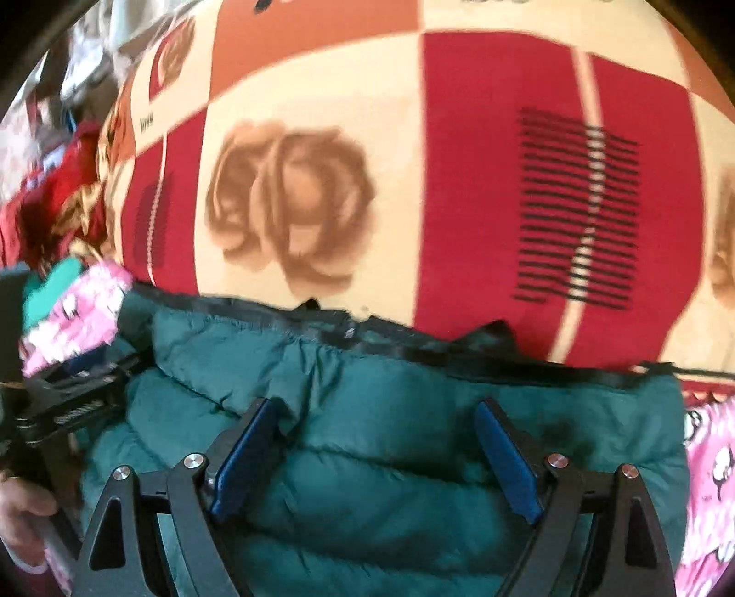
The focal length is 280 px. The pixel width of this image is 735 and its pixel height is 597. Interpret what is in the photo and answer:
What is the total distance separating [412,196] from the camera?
0.597 feet

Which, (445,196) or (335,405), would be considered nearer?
(335,405)

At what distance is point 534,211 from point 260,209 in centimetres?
22.3

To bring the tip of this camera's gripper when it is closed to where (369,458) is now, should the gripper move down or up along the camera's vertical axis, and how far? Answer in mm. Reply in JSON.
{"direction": "down", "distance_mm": 20}

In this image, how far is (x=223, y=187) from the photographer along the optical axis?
0.24 m

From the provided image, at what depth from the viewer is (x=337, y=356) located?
144mm

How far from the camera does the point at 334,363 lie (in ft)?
0.47

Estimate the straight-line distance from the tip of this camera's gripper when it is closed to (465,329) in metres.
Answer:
0.10

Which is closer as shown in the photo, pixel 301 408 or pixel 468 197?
pixel 301 408

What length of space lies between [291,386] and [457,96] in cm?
21.2

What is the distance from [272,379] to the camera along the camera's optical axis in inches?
5.30

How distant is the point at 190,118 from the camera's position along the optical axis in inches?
9.38

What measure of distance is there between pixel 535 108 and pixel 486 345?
170 millimetres

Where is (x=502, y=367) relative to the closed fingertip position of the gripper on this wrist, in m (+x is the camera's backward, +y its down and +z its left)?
(-0.008, -0.014, -0.068)

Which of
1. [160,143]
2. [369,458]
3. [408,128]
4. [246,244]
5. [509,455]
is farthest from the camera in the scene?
[160,143]

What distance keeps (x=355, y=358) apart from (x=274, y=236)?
0.499ft

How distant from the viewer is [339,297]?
0.23 meters

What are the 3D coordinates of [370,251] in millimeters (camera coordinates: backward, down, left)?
(-206, -55, 0)

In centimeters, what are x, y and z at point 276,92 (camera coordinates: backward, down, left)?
(-18.2, -21.1, 8.5)

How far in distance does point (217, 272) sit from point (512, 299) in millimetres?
282

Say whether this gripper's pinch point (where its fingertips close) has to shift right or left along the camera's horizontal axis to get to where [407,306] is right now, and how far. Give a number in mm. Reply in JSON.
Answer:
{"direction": "right", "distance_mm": 26}

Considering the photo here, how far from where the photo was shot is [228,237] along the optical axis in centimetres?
25.2

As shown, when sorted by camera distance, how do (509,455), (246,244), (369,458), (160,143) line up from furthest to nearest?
(160,143) → (246,244) → (369,458) → (509,455)

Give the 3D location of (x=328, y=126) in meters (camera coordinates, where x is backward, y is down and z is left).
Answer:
(-0.182, -0.157, 0.033)

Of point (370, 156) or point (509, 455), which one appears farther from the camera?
point (370, 156)

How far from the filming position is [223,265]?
10.44 inches
